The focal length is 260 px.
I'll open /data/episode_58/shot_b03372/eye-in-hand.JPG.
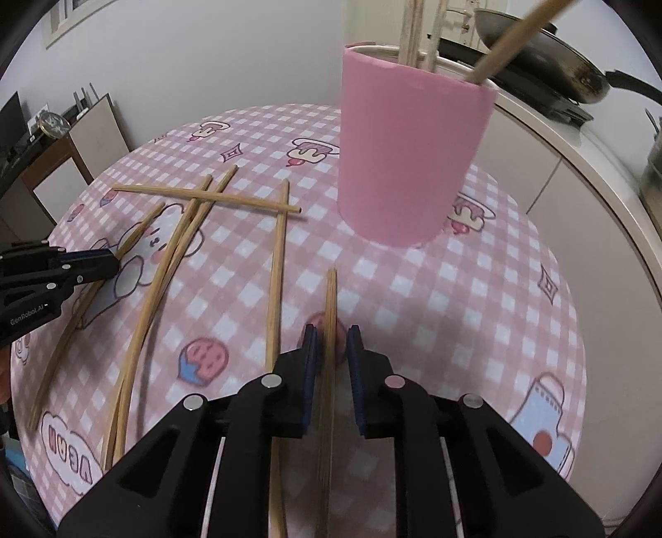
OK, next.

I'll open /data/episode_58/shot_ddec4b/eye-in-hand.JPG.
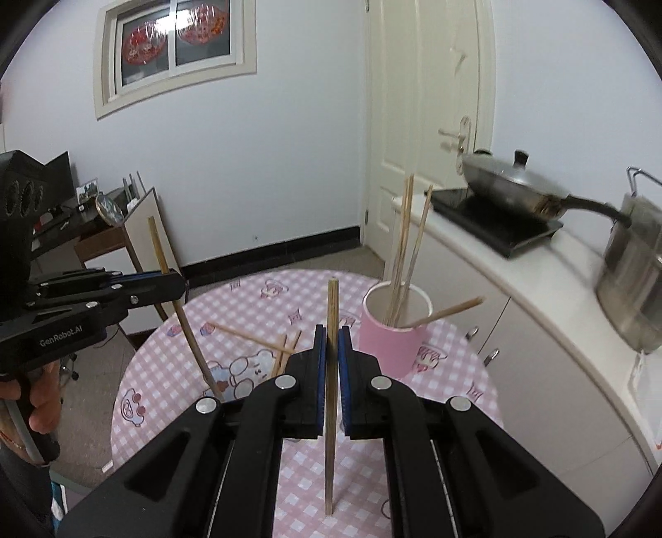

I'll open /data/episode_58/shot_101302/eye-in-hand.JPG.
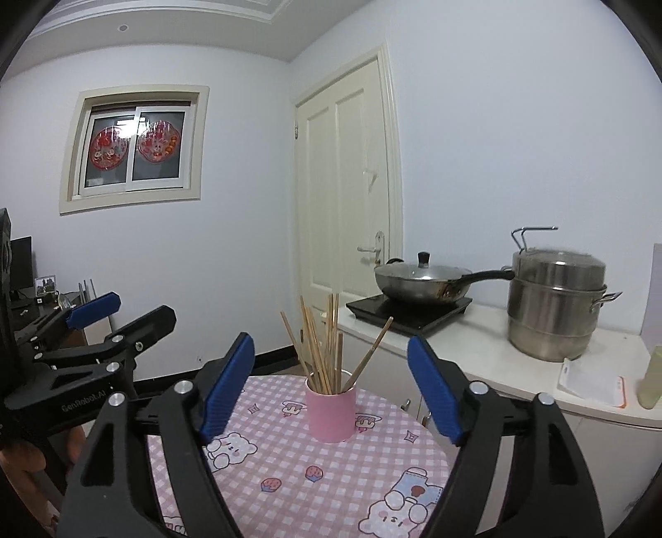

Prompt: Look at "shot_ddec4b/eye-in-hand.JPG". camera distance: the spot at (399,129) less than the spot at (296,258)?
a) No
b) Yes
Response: b

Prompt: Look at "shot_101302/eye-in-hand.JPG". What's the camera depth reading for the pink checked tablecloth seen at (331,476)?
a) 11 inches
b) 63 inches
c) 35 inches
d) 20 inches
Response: a

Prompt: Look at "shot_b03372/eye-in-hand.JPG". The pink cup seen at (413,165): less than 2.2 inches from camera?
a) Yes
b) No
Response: b

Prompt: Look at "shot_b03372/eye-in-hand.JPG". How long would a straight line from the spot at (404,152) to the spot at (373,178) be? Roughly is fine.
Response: 1 inch.

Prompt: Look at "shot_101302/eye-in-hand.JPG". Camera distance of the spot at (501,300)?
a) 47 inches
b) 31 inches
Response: b

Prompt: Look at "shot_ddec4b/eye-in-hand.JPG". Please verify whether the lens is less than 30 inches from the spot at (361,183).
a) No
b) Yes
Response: a

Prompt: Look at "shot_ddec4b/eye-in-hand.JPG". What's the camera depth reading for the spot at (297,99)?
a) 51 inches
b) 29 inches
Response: a

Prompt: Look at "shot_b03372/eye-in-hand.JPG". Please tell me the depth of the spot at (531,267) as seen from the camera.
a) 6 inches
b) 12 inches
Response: a

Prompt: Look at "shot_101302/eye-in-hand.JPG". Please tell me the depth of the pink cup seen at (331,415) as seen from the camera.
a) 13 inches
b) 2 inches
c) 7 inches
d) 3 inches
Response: a

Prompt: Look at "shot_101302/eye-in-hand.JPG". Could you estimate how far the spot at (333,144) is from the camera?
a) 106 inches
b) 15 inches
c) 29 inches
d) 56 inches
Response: d

